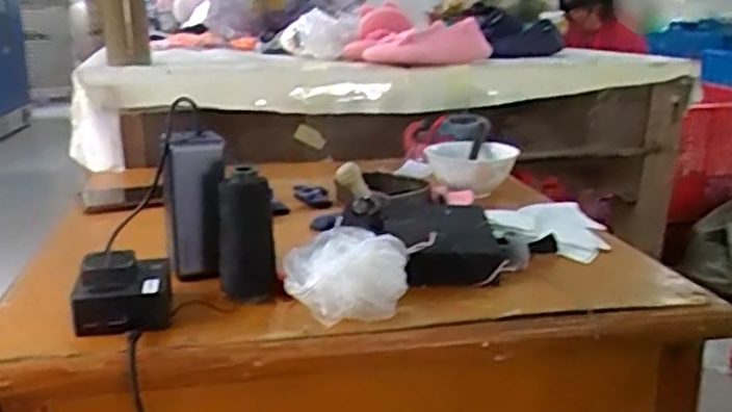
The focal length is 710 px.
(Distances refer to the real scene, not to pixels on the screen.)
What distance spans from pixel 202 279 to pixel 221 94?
547mm

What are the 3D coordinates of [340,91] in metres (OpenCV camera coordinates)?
(-0.042, -0.192, 1.189)

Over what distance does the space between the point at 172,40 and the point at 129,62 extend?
1.742ft

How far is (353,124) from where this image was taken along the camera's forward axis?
1168 millimetres

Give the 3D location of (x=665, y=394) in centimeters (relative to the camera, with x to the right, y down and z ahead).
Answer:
(26.5, 16.7, 63.0)

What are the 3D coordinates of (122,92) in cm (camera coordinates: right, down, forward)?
(-35.9, -16.8, 104.9)

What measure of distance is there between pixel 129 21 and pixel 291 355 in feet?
2.61

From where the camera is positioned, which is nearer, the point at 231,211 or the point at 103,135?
the point at 231,211

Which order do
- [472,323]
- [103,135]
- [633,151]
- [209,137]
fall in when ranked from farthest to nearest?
[633,151] → [103,135] → [209,137] → [472,323]

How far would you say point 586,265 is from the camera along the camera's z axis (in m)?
0.72

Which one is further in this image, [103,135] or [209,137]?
[103,135]

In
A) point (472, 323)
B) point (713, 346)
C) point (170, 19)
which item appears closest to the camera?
point (472, 323)

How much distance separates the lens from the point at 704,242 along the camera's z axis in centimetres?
204.0

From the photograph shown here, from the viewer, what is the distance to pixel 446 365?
1.821ft

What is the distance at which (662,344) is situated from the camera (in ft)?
2.04

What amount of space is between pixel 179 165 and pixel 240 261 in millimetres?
109

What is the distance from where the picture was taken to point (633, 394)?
62.3 centimetres

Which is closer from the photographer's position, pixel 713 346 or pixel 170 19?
pixel 713 346

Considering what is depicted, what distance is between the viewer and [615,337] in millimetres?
588

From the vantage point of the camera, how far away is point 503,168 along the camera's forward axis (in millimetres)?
909

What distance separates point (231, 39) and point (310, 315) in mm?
1271

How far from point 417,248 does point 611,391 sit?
203 mm

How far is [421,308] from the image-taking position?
0.59 metres
